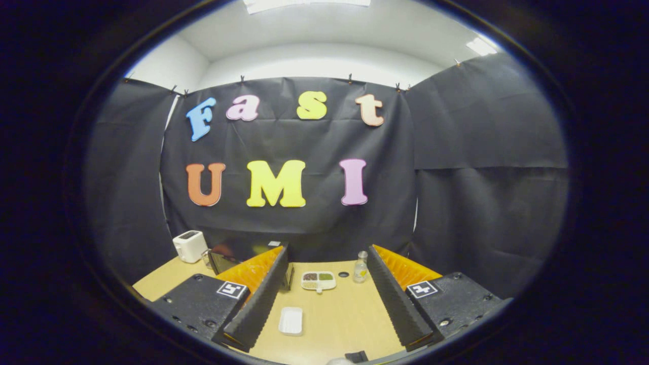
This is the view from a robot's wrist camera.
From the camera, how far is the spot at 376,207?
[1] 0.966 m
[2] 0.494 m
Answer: 1
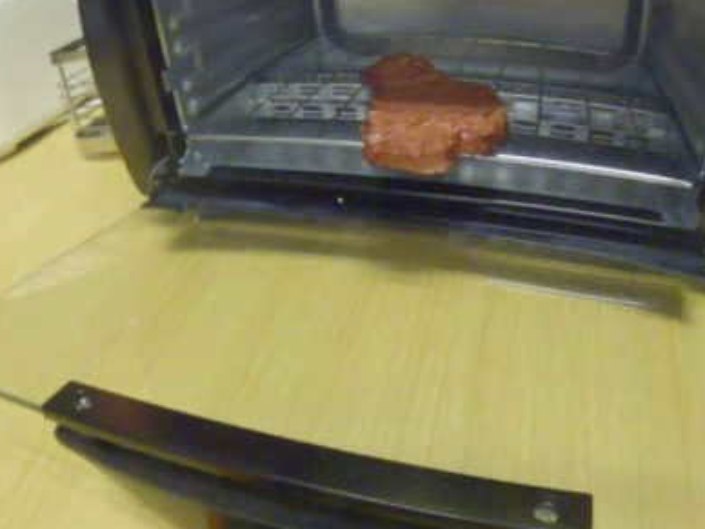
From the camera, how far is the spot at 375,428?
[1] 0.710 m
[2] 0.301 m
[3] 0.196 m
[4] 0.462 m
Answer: 3
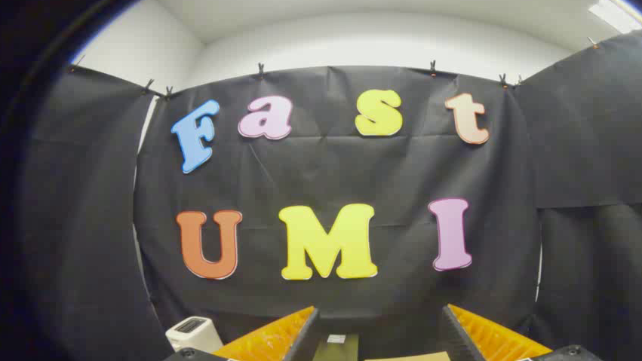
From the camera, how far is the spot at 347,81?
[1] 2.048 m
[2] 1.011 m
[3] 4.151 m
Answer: 2
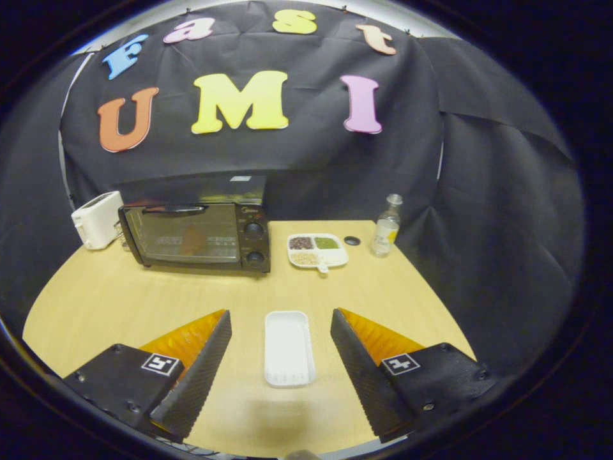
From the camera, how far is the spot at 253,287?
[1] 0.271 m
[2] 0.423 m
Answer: 2
